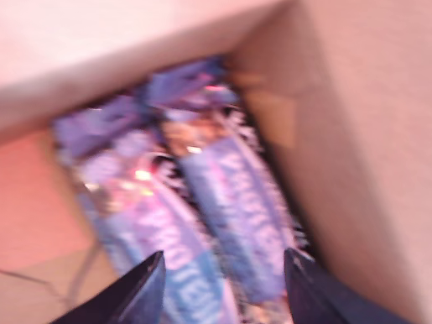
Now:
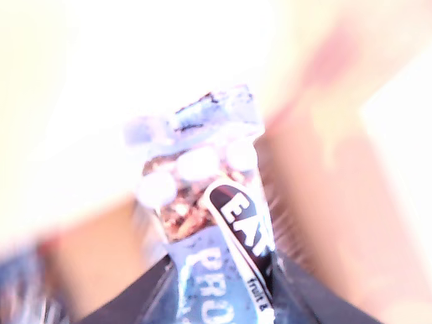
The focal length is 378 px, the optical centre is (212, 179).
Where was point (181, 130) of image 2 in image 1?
moved
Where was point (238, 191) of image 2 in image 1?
moved
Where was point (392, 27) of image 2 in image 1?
out of view
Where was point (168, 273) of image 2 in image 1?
on the gripper
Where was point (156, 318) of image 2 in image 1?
on the gripper
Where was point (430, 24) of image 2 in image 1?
out of view
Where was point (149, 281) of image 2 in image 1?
on the gripper
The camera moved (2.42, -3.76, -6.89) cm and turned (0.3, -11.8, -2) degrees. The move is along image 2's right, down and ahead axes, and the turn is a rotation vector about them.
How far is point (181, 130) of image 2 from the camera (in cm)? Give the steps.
Match in image 1: it moved, so can't triangulate
Depth ≈ 13.4 cm
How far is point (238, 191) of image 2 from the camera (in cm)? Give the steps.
Match in image 1: it moved, so can't triangulate
Depth ≈ 12.5 cm
